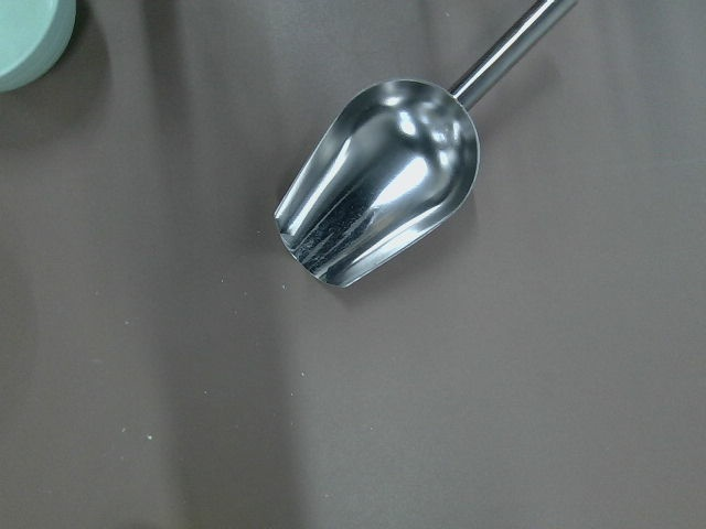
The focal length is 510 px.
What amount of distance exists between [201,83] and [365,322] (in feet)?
0.68

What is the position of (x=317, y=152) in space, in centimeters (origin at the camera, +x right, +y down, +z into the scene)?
(-2.4, -7.3, 33.5)

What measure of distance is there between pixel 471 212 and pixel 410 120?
0.08 m

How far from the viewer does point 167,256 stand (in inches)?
14.32

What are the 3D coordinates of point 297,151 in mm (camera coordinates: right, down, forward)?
(-41, -79, 363)

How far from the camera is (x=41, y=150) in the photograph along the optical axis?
367 mm

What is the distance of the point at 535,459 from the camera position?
35.5 centimetres

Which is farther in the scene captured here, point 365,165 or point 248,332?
point 248,332

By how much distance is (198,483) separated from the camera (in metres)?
0.36

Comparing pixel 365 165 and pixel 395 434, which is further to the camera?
pixel 395 434

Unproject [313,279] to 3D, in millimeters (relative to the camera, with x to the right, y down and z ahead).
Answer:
(-29, 12, 361)

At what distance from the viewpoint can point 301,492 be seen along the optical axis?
14.13 inches

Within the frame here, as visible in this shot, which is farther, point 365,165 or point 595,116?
point 595,116

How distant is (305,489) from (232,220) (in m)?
0.20

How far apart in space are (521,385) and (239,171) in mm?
249

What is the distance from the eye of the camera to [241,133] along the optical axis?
1.193 ft

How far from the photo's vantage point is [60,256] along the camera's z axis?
1.199 feet

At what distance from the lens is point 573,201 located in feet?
1.17

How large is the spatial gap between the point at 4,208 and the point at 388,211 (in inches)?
10.89

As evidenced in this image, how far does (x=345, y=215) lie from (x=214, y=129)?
11.6 centimetres

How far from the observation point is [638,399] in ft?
1.16
